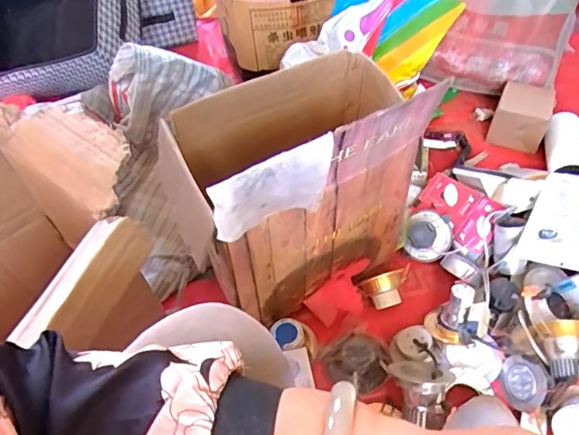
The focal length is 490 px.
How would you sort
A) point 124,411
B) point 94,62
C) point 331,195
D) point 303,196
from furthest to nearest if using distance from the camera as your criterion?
point 94,62 > point 331,195 > point 303,196 > point 124,411

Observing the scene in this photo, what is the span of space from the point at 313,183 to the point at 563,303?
0.511 metres

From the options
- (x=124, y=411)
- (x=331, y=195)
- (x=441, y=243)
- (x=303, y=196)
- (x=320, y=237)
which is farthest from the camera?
(x=441, y=243)

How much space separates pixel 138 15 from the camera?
1.308 metres

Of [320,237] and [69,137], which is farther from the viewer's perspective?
[320,237]

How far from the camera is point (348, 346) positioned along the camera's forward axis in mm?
808

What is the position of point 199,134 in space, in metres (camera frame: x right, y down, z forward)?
(-0.145, -0.133, 0.783)

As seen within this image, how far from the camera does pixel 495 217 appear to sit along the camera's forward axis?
0.885 metres

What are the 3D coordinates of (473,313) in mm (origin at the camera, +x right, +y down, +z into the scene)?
(296, 155, 786)

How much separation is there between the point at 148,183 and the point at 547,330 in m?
0.787

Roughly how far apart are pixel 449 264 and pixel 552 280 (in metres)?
0.181

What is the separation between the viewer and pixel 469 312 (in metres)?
0.794

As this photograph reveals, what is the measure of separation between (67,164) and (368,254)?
0.487m

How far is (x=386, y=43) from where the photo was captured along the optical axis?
119.5 cm

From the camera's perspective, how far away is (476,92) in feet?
3.971

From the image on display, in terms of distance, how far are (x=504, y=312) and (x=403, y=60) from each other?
670mm

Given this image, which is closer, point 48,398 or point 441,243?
point 48,398

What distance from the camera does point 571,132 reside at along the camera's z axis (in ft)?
3.407

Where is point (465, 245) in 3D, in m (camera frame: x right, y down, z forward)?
(0.326, 0.051, 0.904)

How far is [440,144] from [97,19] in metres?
0.815

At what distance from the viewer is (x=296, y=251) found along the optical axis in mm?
691

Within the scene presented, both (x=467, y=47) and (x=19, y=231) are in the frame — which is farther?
(x=467, y=47)

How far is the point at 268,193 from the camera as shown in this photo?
51.6 centimetres
